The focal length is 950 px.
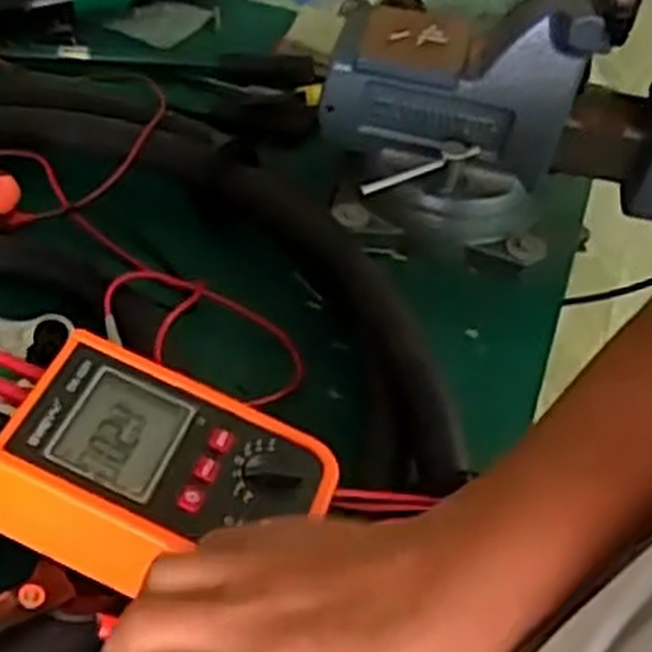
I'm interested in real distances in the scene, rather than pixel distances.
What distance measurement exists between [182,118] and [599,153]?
12.63 inches

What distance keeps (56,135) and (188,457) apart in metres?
0.39

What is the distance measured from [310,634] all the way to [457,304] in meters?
0.44

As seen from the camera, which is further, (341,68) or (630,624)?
(341,68)

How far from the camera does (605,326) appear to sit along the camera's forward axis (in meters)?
1.78

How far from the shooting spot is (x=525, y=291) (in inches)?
28.82

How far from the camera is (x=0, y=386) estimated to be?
1.567 feet

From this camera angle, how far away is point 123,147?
0.75 meters

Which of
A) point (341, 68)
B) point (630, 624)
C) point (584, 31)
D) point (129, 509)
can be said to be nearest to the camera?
point (630, 624)

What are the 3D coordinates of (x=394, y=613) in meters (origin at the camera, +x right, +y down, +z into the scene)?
(0.022, 0.096, 0.315)

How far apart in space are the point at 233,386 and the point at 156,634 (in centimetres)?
32.7

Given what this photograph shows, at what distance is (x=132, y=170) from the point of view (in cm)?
73.0

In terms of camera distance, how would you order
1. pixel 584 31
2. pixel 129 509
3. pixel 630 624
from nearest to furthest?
1. pixel 630 624
2. pixel 129 509
3. pixel 584 31

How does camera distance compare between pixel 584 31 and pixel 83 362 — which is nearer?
pixel 83 362

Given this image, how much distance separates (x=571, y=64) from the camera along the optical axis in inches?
26.66

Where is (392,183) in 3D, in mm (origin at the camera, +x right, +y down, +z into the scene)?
(45, -100, 695)

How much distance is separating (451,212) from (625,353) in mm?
370

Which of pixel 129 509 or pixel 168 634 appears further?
pixel 129 509

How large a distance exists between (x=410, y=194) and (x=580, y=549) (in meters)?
0.44

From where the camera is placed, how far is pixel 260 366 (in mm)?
652

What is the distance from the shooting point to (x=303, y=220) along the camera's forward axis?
72.4cm

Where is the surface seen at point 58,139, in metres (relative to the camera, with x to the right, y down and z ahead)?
(-0.214, -0.147, 0.742)

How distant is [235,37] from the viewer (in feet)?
3.07
